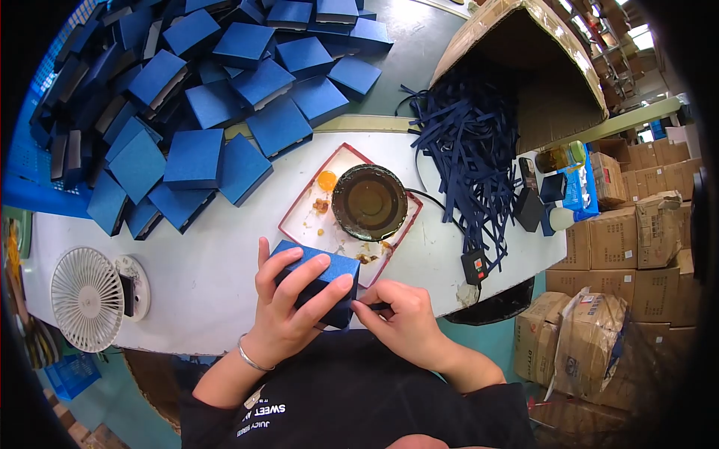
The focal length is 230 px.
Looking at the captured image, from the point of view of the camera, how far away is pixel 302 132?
364 mm

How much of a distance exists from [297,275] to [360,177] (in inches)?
7.66

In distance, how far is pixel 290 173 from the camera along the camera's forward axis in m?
0.388

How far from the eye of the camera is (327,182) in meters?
0.399

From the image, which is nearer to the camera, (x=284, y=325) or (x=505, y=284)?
(x=284, y=325)

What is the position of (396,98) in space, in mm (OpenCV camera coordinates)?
(88, -296, 460)

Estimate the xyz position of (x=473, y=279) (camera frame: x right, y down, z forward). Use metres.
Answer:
(0.257, 0.113, 0.456)

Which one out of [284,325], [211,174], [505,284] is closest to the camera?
[284,325]

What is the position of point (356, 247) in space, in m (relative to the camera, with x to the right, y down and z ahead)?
(-0.002, 0.034, 0.409)

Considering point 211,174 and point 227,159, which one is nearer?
point 211,174

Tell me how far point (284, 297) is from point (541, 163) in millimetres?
844

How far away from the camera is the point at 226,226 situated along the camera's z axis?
0.349 metres

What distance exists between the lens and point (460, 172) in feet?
1.545

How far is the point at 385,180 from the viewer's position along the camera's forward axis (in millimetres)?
350

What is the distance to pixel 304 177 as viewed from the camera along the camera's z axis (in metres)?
0.392

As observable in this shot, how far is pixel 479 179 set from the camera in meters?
0.489

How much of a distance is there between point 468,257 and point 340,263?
348 mm

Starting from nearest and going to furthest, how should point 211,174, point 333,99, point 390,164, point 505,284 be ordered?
point 211,174 < point 333,99 < point 390,164 < point 505,284

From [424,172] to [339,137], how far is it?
0.185 m

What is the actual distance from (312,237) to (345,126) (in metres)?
0.223

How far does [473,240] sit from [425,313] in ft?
1.035

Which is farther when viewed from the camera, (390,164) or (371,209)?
(390,164)

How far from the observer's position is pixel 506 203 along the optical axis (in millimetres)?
512
